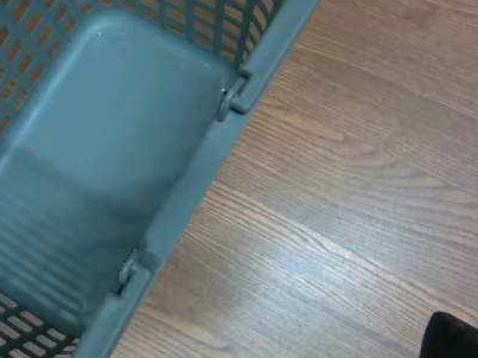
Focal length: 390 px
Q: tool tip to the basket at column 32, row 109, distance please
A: approx. 44.8 cm
